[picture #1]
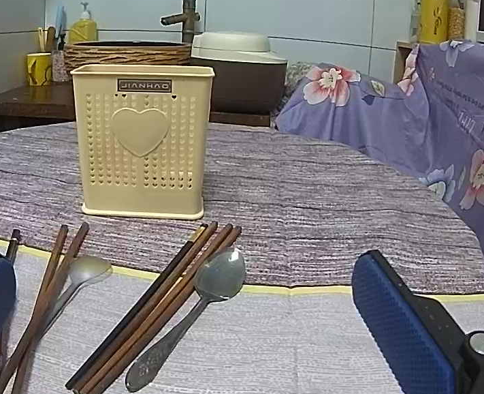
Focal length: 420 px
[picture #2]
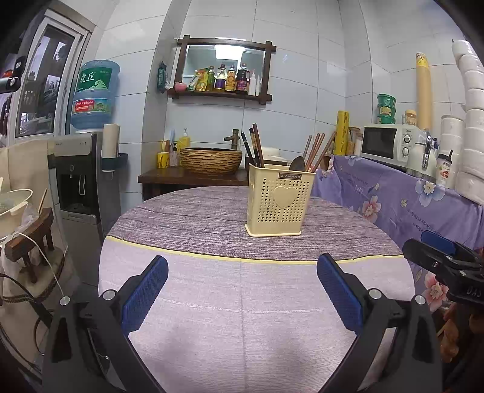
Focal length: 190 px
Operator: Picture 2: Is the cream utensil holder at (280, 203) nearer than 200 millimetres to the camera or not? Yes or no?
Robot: No.
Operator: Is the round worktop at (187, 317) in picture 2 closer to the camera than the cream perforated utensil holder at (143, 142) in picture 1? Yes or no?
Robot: Yes.
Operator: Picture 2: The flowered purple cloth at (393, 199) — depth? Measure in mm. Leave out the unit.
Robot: 666
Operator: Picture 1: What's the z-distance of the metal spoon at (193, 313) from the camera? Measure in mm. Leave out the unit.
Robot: 301
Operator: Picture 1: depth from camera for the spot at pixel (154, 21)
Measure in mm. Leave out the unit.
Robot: 1313
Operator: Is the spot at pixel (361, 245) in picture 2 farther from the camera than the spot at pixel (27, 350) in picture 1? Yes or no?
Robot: Yes.
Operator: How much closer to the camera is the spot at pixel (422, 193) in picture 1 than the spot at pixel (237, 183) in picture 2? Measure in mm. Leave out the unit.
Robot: 408
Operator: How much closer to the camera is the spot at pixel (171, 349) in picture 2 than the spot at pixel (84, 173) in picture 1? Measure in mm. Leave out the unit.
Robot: 273
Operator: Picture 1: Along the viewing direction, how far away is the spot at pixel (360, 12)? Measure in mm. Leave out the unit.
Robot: 1319
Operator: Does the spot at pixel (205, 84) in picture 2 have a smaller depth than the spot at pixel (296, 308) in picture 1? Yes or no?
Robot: No.
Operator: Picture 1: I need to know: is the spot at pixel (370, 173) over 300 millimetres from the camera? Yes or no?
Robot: Yes.
